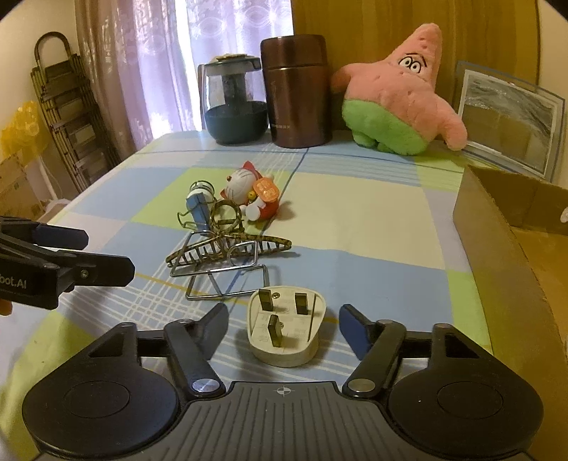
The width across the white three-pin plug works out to five centimetres.
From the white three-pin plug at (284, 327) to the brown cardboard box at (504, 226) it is sixteen centimetres.
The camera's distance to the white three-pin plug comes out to fifteen centimetres.
